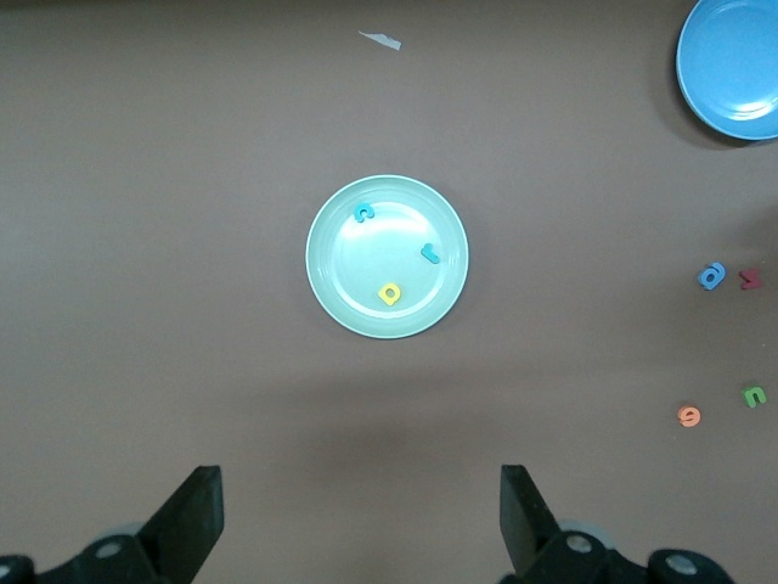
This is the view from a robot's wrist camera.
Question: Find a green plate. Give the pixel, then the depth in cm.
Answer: (334, 292), 58.6cm

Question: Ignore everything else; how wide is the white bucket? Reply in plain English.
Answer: I don't see a white bucket.

